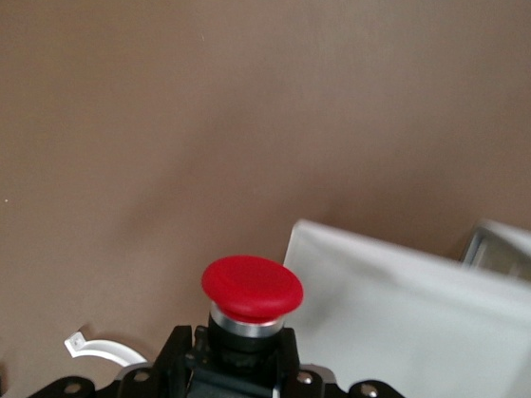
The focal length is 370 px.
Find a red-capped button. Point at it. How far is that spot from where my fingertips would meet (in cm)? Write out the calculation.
Where the fingertips would meet: at (235, 349), depth ~ 16.4 cm
Red-capped button: at (254, 290), depth ~ 13.4 cm
Ahead = object depth - fingertip depth = 13.4 - 16.4 = -3.0 cm
Right of the fingertips ~ 0.9 cm
Down from the fingertips ~ -3.3 cm
Straight-line distance = sqrt(ahead**2 + right**2 + down**2) = sqrt((-3.0)**2 + 0.9**2 + (-3.3)**2) = 4.5 cm
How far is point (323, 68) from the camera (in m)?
0.36
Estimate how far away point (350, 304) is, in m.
0.26
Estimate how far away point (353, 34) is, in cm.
34.8
